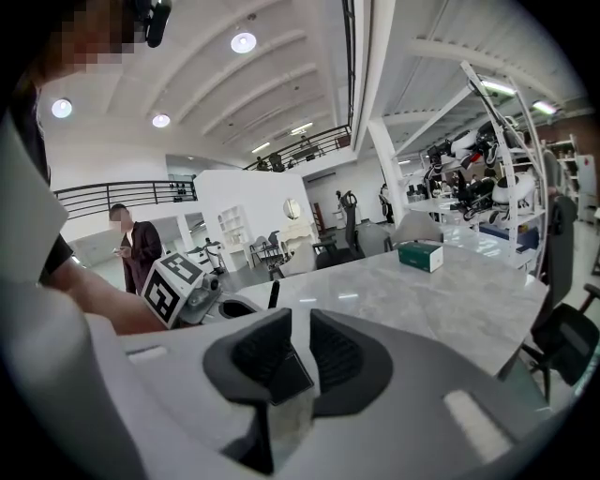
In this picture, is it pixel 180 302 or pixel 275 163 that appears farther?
pixel 275 163

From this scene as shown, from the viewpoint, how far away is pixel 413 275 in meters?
0.434

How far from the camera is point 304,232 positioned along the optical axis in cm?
347.4

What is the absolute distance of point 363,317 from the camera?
13.77 inches

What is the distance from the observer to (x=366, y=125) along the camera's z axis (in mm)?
2190

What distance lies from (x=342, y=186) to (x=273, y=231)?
3294 mm

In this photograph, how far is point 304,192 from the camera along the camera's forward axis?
359.5 centimetres

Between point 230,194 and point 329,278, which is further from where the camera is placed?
point 230,194

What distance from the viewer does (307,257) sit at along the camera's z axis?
115.6cm

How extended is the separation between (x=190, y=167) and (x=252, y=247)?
15.745ft

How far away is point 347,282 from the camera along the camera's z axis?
56.1cm

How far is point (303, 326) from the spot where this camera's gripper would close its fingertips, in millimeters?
356

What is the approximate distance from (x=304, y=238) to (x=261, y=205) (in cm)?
161.0

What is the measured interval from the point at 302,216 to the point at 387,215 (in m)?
3.441

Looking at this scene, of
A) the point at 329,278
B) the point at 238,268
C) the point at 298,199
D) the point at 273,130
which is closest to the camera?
the point at 329,278

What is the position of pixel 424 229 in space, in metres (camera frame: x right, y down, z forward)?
(1.113, -0.095, 1.037)

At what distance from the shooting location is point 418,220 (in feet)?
3.658

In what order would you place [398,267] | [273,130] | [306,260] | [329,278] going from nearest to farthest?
[398,267] < [329,278] < [306,260] < [273,130]

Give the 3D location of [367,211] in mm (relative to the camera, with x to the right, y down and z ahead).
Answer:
(2635, -1129, 5279)

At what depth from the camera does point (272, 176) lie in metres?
3.686

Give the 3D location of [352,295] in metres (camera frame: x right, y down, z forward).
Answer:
(0.181, 0.200, 0.466)

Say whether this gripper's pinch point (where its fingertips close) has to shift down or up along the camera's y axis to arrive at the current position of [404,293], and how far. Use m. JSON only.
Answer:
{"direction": "down", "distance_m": 0.118}

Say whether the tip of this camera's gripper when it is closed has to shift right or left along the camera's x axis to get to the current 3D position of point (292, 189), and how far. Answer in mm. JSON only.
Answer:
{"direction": "left", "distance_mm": 207}

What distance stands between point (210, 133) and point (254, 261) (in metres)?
6.016

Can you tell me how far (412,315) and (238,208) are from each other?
14.596 feet

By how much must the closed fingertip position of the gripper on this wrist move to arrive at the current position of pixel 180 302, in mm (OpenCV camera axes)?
(-135, 21, 22)

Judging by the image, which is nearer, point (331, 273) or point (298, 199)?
point (331, 273)
